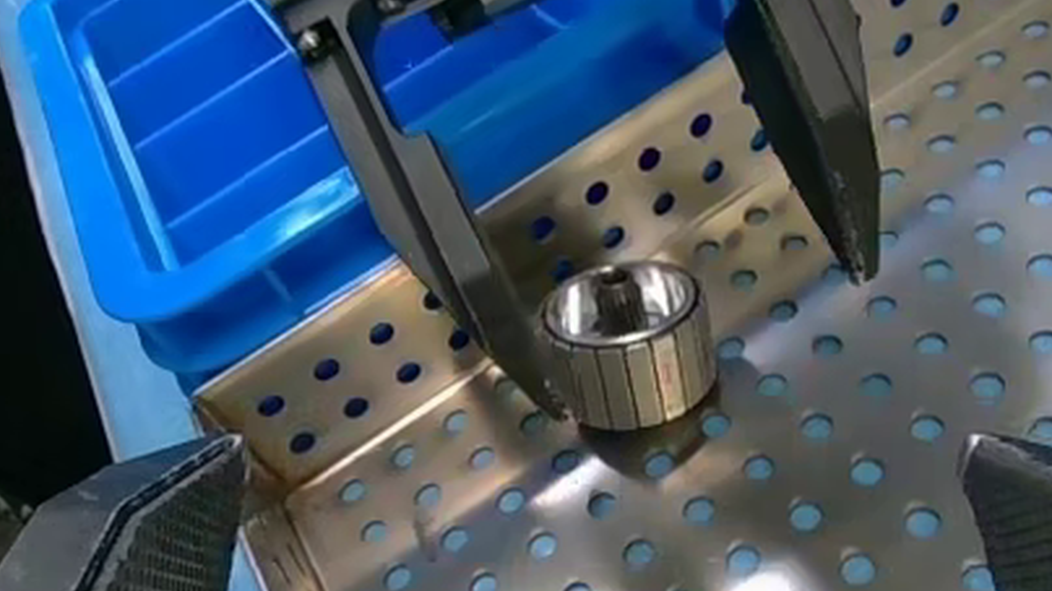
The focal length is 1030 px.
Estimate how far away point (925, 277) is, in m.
0.224
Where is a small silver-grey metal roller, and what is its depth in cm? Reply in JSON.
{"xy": [626, 326], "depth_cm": 21.5}
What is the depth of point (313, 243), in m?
0.220
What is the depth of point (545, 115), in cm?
22.8
